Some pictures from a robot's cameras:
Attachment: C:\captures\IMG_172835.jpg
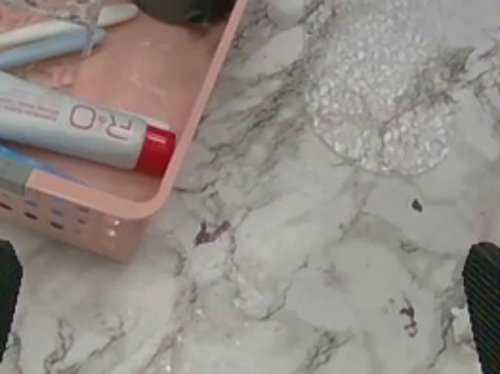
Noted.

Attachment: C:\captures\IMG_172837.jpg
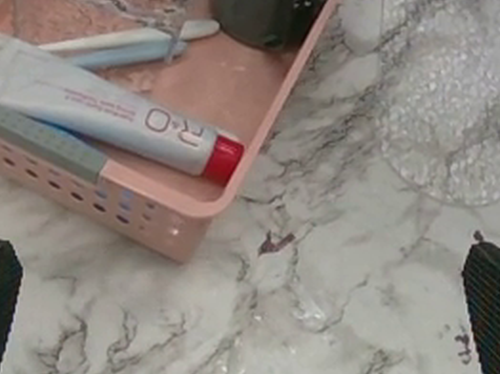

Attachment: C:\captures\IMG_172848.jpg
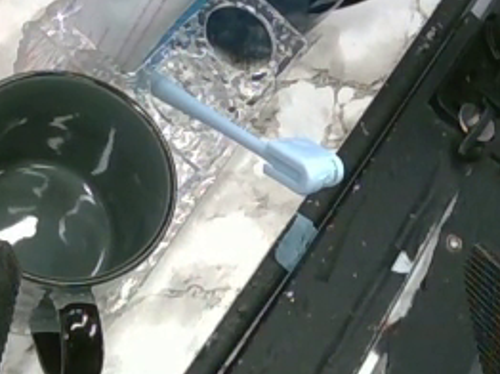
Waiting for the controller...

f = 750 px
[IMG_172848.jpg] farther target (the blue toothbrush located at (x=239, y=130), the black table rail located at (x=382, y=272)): the black table rail
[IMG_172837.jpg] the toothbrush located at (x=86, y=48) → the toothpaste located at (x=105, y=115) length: 2.1in
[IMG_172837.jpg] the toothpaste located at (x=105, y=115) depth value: 17.9in
